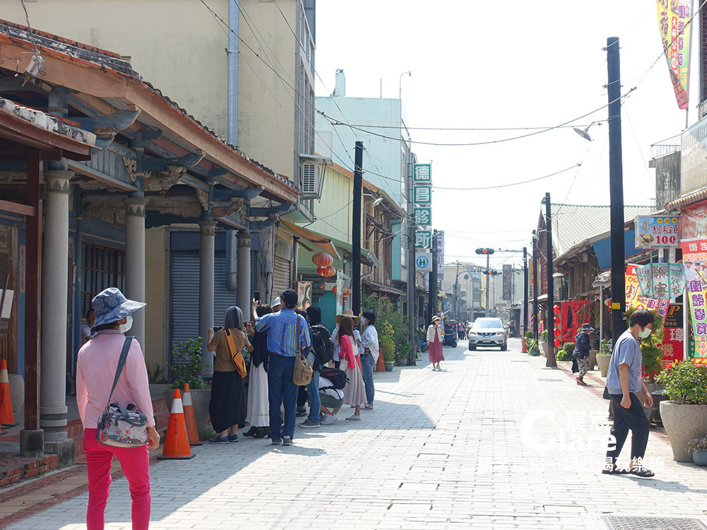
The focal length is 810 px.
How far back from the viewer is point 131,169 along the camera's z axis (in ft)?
35.0

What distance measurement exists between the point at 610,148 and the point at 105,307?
1128 centimetres

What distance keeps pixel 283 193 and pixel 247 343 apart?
5.07 metres

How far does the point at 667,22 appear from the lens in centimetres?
1563

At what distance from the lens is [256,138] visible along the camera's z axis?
786 inches

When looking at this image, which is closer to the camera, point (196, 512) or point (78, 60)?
point (196, 512)

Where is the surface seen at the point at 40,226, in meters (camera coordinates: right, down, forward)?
(-3.26, -0.40, 8.45)

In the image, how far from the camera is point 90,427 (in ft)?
16.9

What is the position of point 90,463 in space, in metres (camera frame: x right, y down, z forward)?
(-1.70, 1.28, 5.22)

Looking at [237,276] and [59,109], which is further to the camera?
[237,276]

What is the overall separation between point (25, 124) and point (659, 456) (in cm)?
788

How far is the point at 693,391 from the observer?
9.05 metres

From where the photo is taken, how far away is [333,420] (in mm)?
12914

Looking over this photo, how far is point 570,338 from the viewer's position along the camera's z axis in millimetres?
33469

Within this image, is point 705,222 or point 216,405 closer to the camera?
point 216,405

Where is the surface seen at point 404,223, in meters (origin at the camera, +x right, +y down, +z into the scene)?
(3.36, -2.71, 53.09)

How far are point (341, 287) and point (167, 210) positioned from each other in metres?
14.5

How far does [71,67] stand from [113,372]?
4220 millimetres

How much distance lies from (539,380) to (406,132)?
33087 mm

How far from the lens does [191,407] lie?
1048cm

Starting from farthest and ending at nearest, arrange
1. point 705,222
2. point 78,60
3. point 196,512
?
point 705,222 > point 78,60 > point 196,512

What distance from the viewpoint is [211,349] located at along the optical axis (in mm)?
10406

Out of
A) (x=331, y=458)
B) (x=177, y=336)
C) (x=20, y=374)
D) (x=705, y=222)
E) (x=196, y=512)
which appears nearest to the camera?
(x=196, y=512)
